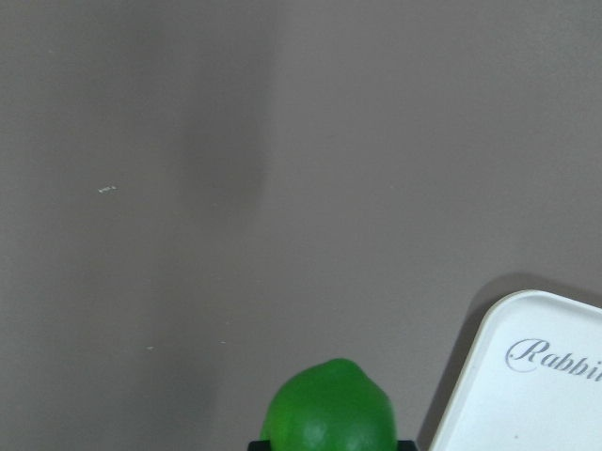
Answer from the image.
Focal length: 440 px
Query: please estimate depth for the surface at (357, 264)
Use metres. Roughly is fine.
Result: About 0.31 metres from the camera.
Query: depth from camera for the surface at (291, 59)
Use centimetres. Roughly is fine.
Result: I'd say 28 centimetres.
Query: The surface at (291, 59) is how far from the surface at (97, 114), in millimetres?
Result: Around 134 millimetres, point to point.
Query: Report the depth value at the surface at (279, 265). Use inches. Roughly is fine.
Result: 12 inches or so.
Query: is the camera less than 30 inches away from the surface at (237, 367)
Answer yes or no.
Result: yes
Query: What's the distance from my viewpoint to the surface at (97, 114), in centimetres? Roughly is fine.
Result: That's 29 centimetres.
